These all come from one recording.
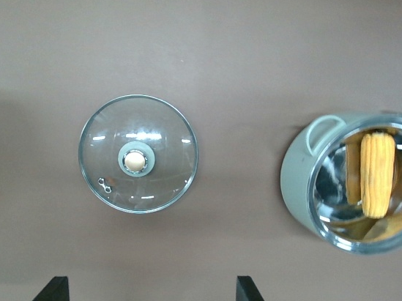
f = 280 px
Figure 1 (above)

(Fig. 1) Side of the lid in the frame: left.
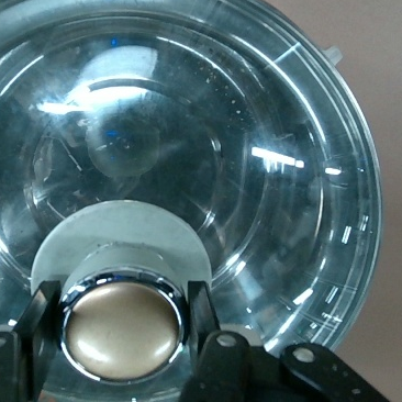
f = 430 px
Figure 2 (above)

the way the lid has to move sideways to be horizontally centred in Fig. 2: right.
